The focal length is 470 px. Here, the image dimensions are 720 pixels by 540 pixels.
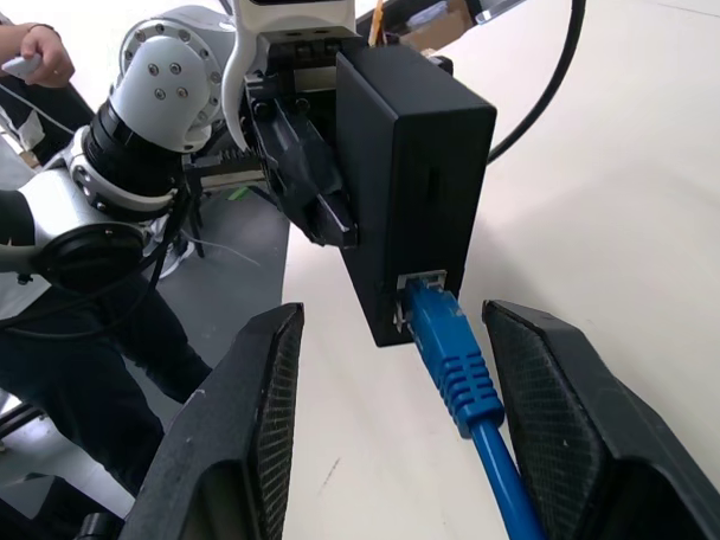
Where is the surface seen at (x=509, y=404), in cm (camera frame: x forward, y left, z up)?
(9.3, -3.0, -2.7)

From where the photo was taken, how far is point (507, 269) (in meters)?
0.26

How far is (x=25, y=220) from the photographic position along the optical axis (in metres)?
0.26

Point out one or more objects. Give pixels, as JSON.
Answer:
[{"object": "blue Ethernet cable", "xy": [458, 370]}]

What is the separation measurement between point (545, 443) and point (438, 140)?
5.7 centimetres

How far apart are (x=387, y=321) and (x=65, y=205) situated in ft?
0.75

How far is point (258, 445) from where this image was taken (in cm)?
6.0

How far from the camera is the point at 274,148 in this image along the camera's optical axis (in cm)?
14.2

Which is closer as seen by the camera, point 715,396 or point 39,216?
point 715,396

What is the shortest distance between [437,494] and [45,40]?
93.8 cm

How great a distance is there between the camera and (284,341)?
3.14 inches

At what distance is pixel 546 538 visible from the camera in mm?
69

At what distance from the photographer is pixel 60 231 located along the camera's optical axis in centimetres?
25.8

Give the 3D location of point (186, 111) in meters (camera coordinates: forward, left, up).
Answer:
(0.234, 0.088, 0.080)

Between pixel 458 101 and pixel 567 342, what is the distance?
5.0cm

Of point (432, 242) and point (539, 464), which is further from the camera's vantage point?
point (432, 242)

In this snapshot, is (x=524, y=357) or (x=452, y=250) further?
(x=452, y=250)

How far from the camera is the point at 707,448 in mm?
163
